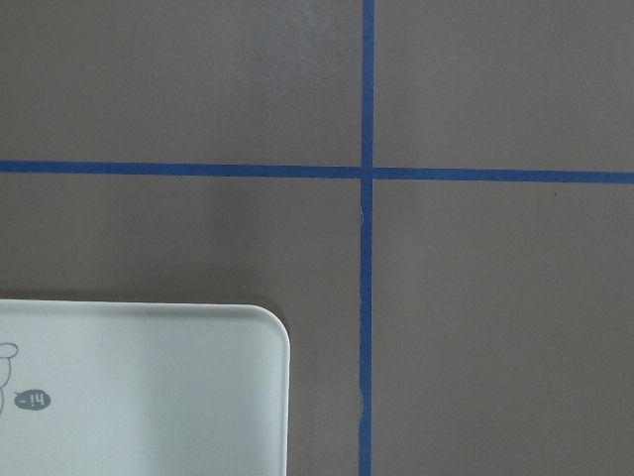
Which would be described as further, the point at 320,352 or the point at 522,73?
the point at 522,73

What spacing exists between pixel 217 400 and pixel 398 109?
11.33 inches

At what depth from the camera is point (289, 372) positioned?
1.236 feet

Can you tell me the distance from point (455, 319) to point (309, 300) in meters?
0.124

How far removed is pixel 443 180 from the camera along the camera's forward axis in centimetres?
39.4

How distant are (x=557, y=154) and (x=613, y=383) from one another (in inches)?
7.92

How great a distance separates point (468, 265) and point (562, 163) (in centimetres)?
12.3

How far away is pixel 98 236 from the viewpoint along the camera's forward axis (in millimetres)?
380

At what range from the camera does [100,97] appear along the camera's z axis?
0.389m

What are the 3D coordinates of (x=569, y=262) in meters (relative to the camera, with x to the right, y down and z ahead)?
(0.216, 0.022, 0.392)

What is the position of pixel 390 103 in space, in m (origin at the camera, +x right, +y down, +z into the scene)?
(0.064, -0.115, 0.397)

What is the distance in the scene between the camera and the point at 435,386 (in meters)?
0.381

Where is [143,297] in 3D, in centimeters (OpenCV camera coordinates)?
(-14.4, 5.1, 37.8)

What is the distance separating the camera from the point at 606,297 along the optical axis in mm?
391

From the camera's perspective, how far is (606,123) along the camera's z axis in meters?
0.403

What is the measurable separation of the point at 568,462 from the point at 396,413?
0.150m

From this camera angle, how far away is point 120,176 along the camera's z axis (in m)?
0.384

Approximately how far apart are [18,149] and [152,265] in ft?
0.492

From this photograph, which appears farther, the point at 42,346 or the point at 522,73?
the point at 522,73

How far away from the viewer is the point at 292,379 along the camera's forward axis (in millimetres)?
377
